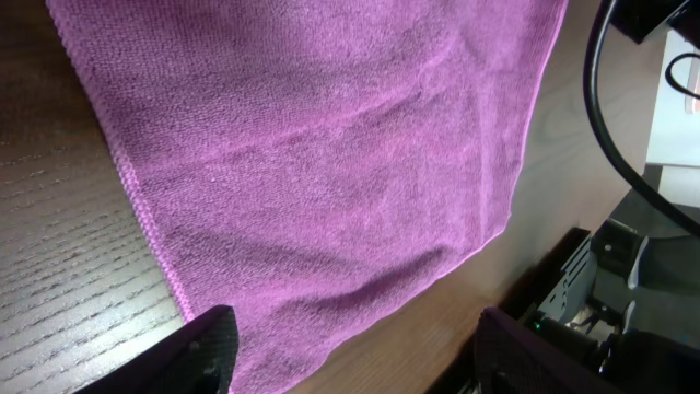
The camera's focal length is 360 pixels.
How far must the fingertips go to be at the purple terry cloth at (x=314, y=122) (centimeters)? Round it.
Estimated at 12 centimeters.

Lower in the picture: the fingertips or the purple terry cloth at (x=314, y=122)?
The fingertips are lower in the picture.

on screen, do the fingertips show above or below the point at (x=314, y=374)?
In the 2D image, the fingertips are above the point at (x=314, y=374).

